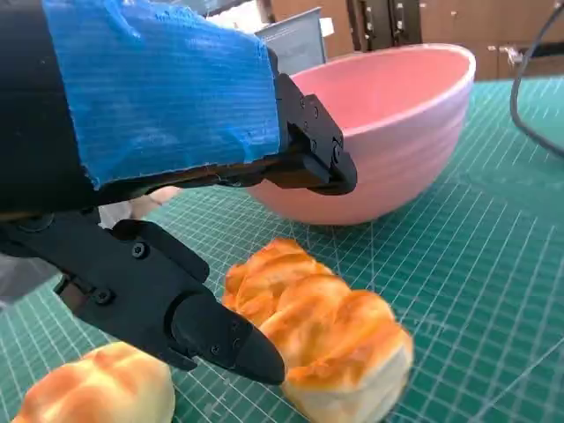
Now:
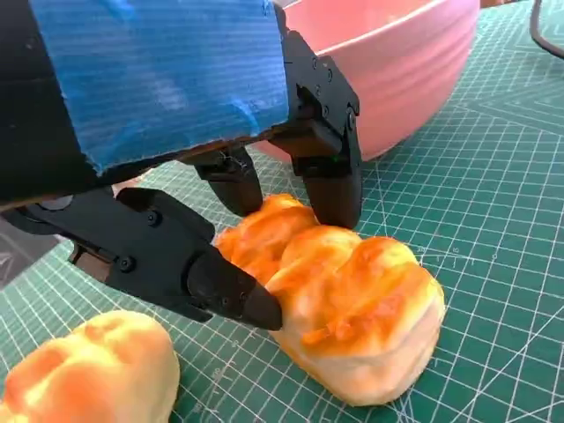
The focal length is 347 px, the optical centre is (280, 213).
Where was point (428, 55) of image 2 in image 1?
[420, 140]
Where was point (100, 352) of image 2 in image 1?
[108, 379]
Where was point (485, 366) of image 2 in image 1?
out of view
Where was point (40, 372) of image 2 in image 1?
[56, 393]
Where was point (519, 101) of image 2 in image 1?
[505, 179]
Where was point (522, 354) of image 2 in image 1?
[474, 420]
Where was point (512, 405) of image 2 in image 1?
out of view
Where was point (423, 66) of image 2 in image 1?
[415, 149]
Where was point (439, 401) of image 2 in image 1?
out of view
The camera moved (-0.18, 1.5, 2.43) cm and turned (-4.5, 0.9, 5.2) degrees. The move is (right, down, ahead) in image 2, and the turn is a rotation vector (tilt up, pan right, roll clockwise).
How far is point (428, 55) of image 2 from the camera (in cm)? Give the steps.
Same point in image 1: (420, 140)
Lens distortion: small
With the camera's turn undone = (420, 140) rotated by (4.5, -0.9, -5.2) degrees = (408, 99)
Shift in y = 99 - 55 = 44 px
Pixels from centre = 99 - 213 = -114 px
Depth = (focal length · move down - pixels from centre · move ahead) / shift = (347 · 1.5 - (-114) · 2.43) / 44 = (520.5 - (-277.02)) / 44 = 797.52 / 44 = 18.1 cm
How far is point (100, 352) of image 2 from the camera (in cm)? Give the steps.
Same point in image 1: (108, 379)
Lens distortion: small
With the camera's turn undone = (108, 379) rotated by (4.5, -0.9, -5.2) degrees = (122, 362)
Shift in x = 122 - 100 = 22 px
Pixels from centre = 122 - 280 = -158 px
Depth = (focal length · move right - pixels from centre · move ahead) / shift = (347 · (-0.18) - (-158) · 2.43) / 22 = (-62.46 - (-383.94)) / 22 = 321.48 / 22 = 14.6 cm
